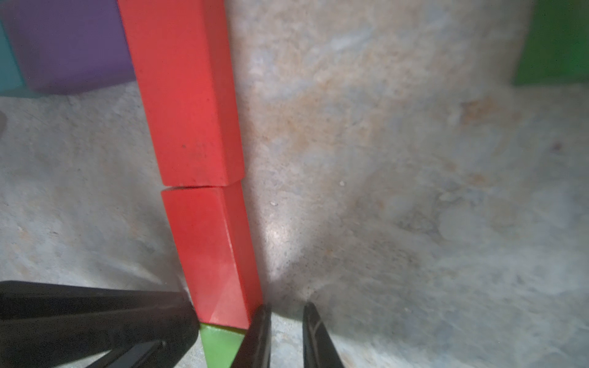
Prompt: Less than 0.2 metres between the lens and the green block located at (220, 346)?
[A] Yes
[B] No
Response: [A] Yes

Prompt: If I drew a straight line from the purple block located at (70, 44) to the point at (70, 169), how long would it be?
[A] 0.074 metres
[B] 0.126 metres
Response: [A] 0.074 metres

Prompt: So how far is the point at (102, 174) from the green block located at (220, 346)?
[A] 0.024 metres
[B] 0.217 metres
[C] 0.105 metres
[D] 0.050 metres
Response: [C] 0.105 metres

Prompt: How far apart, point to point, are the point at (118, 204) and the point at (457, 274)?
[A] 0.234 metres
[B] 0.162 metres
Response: [B] 0.162 metres

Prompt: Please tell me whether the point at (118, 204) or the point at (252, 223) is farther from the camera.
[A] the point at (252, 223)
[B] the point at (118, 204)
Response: [B] the point at (118, 204)

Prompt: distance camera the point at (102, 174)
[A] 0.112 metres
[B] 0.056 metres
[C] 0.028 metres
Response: [A] 0.112 metres

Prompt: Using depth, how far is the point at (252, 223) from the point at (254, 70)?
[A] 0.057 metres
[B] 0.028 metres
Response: [A] 0.057 metres

